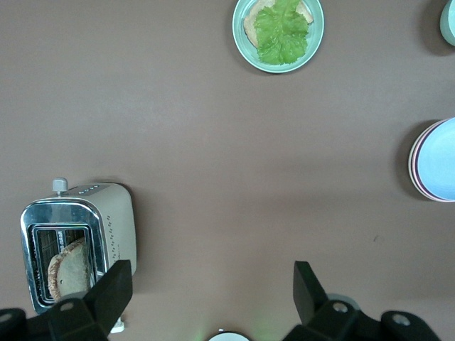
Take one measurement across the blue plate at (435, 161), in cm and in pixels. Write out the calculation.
Actual span: about 15.7 cm
Edges: (435, 128), (435, 195)
Apparent span = 195 - 128 = 67 px
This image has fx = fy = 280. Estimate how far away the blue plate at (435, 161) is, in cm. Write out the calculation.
Depth = focal length * actual span / apparent span = 280 * 15.7 / 67 = 65.6 cm
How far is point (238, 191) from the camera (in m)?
0.67
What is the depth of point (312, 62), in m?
0.63
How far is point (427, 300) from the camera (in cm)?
72.7
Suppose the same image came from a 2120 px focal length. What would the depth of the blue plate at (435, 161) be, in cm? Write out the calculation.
Depth = focal length * actual span / apparent span = 2120 * 15.7 / 67 = 496.8 cm
